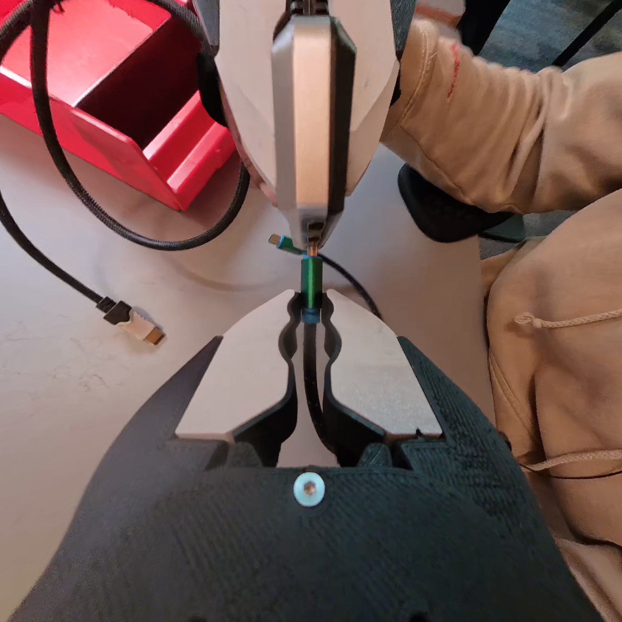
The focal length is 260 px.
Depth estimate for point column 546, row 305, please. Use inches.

Close to 10.4 in.

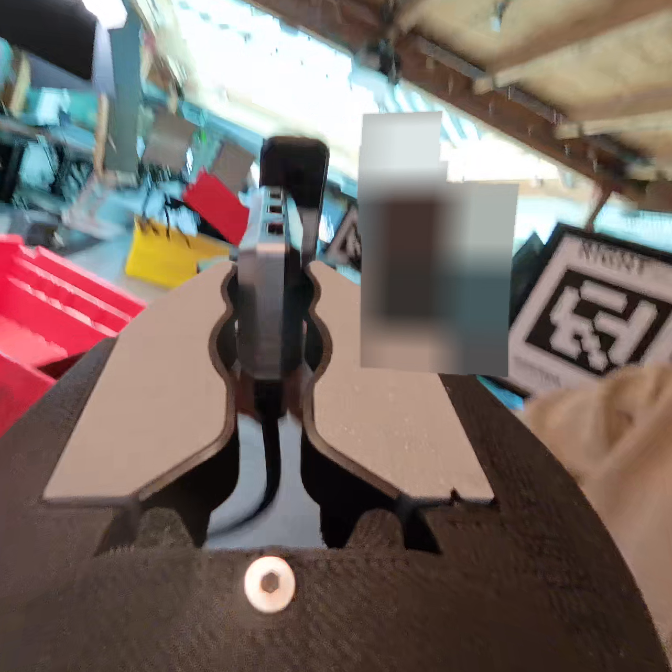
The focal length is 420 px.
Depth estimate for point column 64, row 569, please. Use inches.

Close to 2.1 in.

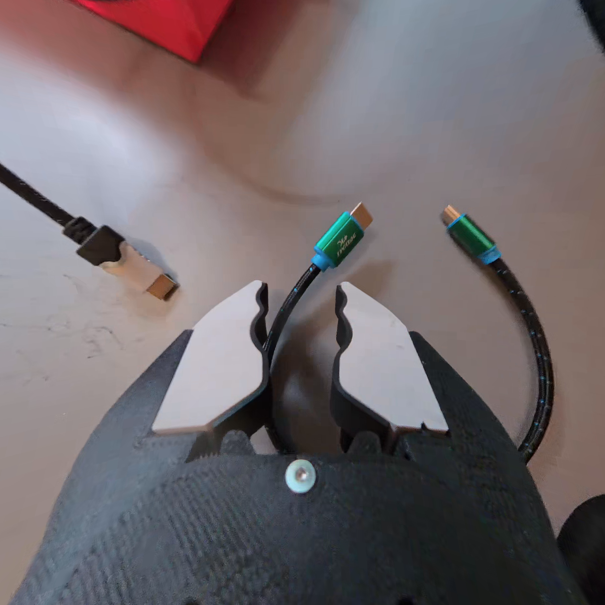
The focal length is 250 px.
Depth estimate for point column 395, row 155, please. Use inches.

Close to 6.7 in.

